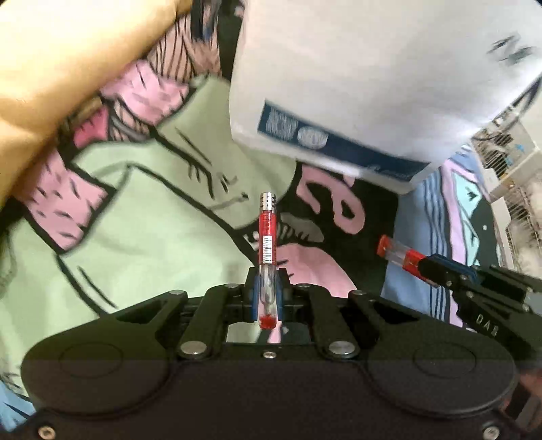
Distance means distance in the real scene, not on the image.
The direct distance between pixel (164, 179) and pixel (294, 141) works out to 14.5 cm.
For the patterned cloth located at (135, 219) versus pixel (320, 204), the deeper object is pixel (320, 204).
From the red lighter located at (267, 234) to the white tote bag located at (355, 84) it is 15.2 cm.
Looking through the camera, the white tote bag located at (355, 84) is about 18.9 cm away.
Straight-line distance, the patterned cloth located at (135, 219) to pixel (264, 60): 19.2 cm.
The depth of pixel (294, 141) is 27.1 cm.
